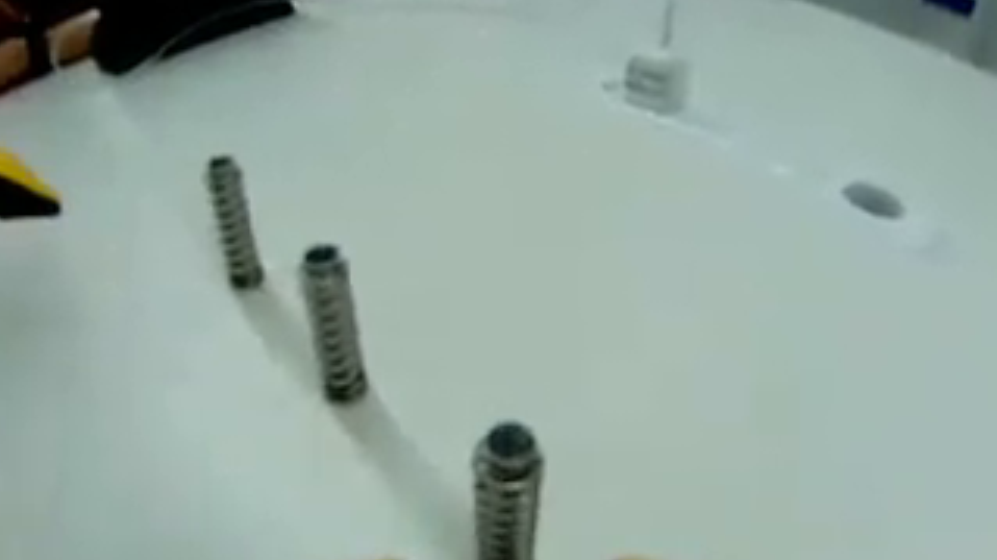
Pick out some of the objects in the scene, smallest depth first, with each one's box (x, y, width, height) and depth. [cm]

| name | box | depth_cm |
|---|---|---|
| metal spring | [300, 244, 69, 160] | 19.0 |
| metal spring | [206, 156, 60, 132] | 24.2 |
| small white device | [622, 0, 69, 116] | 42.2 |

